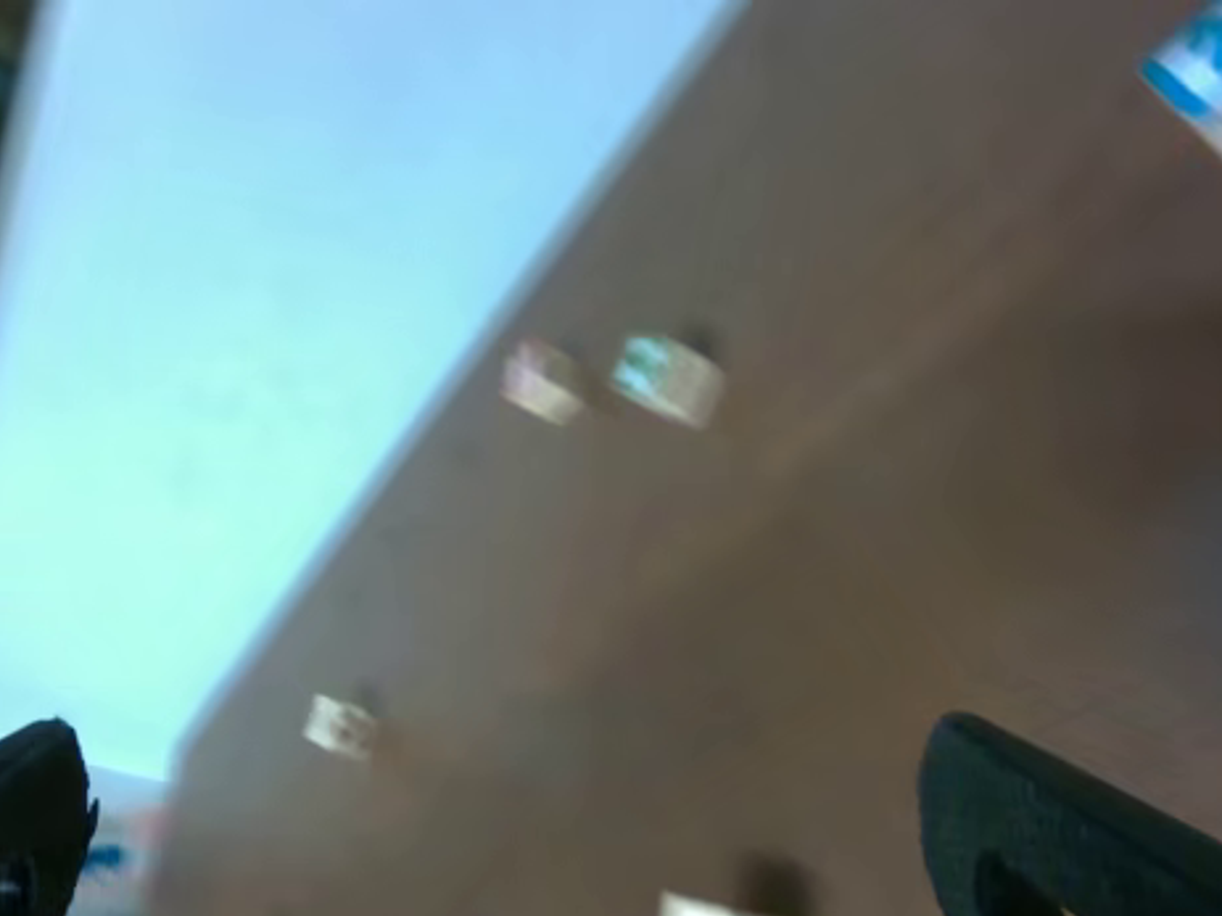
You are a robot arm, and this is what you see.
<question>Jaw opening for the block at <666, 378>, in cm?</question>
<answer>3.3 cm</answer>
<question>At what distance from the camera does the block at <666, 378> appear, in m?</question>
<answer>The block at <666, 378> sits about 0.394 m away.</answer>
